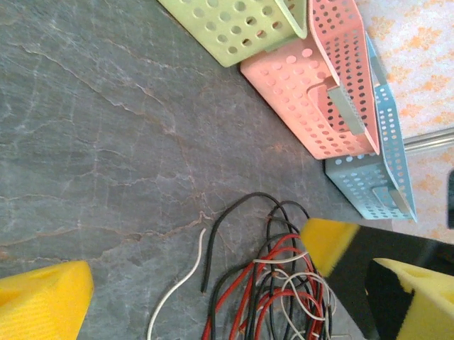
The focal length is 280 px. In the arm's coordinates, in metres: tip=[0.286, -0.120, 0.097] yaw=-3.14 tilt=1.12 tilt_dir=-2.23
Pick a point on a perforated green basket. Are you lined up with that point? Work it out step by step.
Perforated green basket: at (234, 30)
Where the gripper would land if it went straight down: (99, 273)
Gap right in the picture ≈ 0.065 m
Gap up in the picture ≈ 0.188 m
Picture right, in the arm's axes = (cos(yaw), sin(yaw)) = (cos(-3.14), sin(-3.14)) = (-1.000, -0.002)
Picture up, in the arm's axes = (-sin(yaw), cos(yaw)) = (0.002, -1.000)
Move = gap right · picture right + gap up · picture up = 0.065 · (-1.000, -0.002) + 0.188 · (0.002, -1.000) = (-0.065, -0.188) m
Goal = tip + move = (0.286, -0.120) + (-0.065, -0.188) = (0.221, -0.308) m
Length of the move = √((-0.065)² + (-0.188)²) = 0.199 m
Lined up (within 0.02 m)? 0.199 ≥ 0.02, so no
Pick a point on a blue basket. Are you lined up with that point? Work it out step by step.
Blue basket: at (374, 182)
Where the gripper would land if it went straight down: (99, 273)
Gap right in the picture ≈ 0.356 m
Gap up in the picture ≈ 0.118 m
Picture right, in the arm's axes = (cos(yaw), sin(yaw)) = (cos(-3.14), sin(-3.14)) = (-1.000, -0.002)
Picture up, in the arm's axes = (-sin(yaw), cos(yaw)) = (0.002, -1.000)
Move = gap right · picture right + gap up · picture up = 0.356 · (-1.000, -0.002) + 0.118 · (0.002, -1.000) = (-0.356, -0.119) m
Goal = tip + move = (0.286, -0.120) + (-0.356, -0.119) = (-0.070, -0.239) m
Length of the move = √((-0.356)² + (-0.119)²) = 0.375 m
Lined up (within 0.02 m)? 0.375 ≥ 0.02, so no
